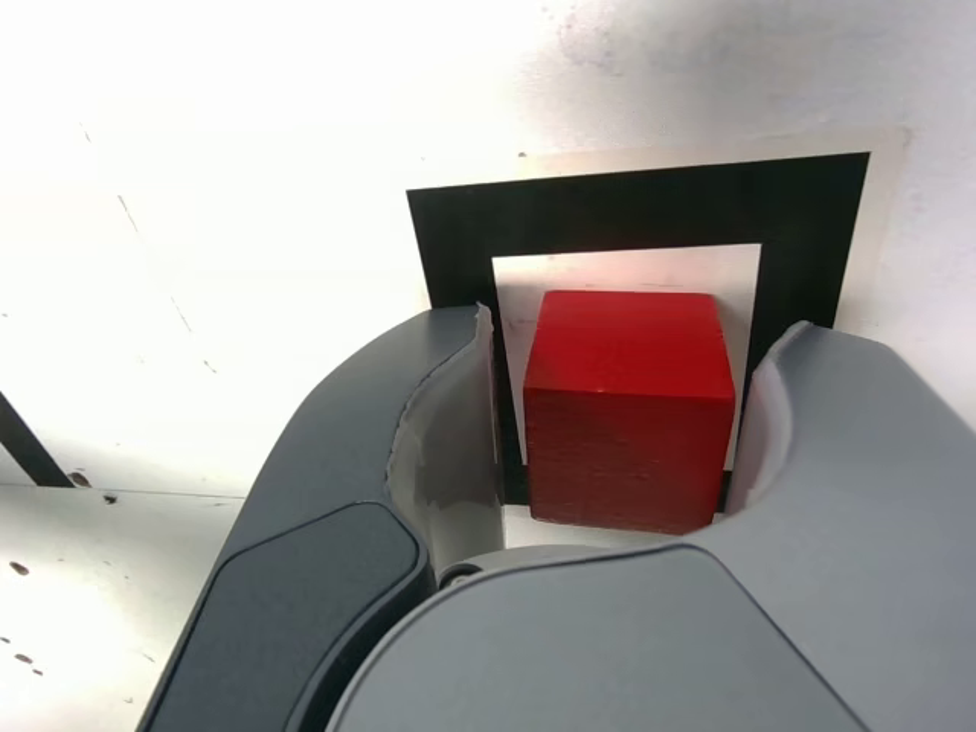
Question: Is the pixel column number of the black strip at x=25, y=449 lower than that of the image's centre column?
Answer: yes

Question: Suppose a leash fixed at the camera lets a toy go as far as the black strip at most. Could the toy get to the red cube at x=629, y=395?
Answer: yes

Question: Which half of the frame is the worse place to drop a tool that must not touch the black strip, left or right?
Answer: left

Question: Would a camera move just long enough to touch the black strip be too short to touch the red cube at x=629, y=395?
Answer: no

